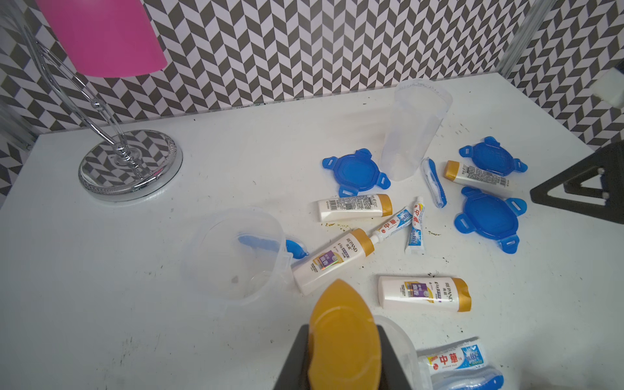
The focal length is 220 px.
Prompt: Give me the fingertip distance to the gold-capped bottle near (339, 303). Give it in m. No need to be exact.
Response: 0.02 m

